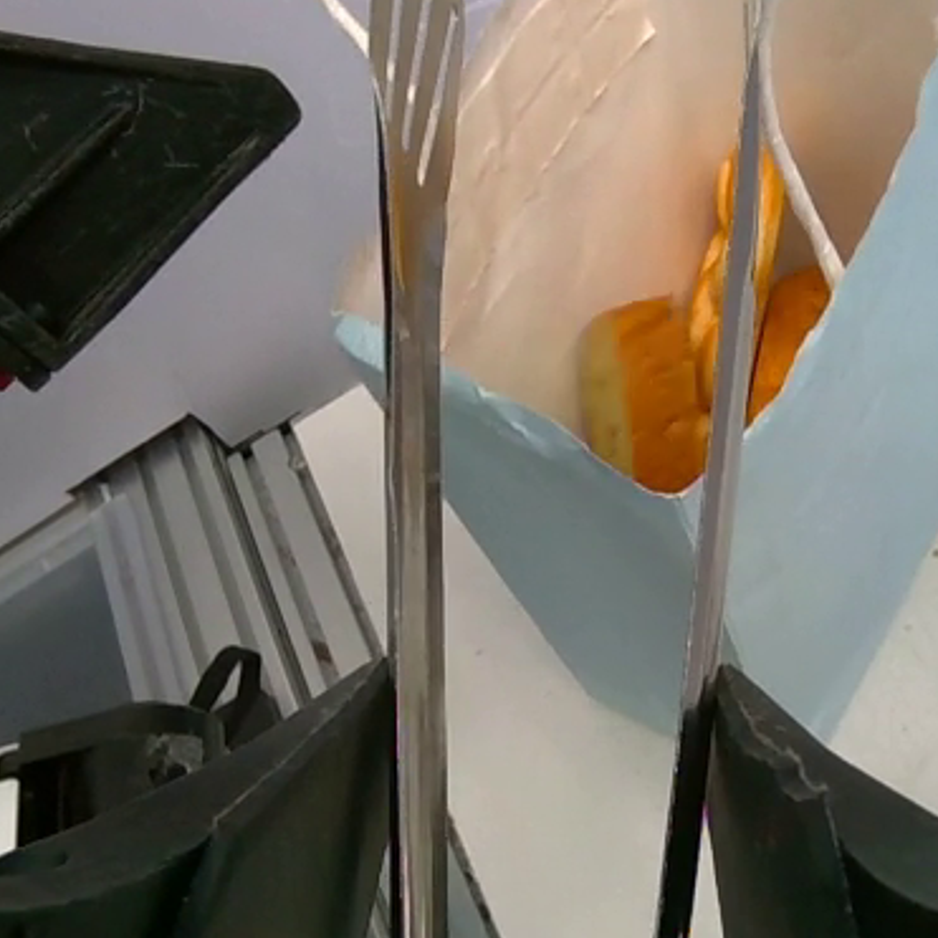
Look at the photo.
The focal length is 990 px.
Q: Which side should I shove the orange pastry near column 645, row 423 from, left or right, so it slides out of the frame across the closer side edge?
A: Left
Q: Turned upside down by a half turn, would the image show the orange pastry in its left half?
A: Yes
